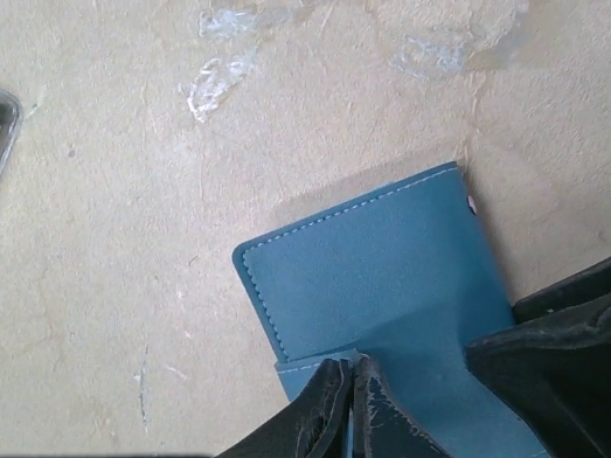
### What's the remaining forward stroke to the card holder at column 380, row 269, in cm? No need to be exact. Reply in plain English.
The forward distance from the fingertips along the gripper's pointing direction to the card holder at column 380, row 269 is 3 cm.

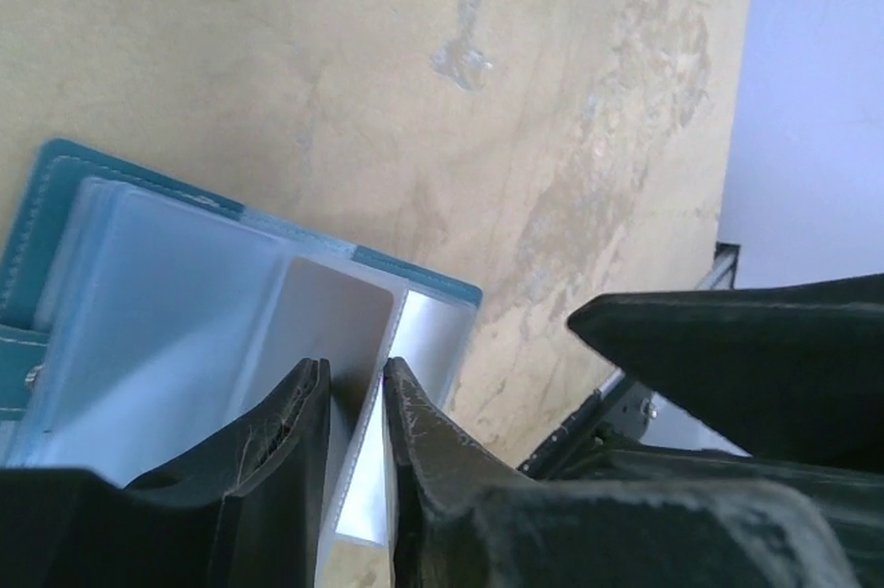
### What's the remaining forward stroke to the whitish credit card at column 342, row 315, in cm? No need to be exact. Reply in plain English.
The forward distance from the fingertips along the gripper's pointing direction to the whitish credit card at column 342, row 315 is 1 cm.

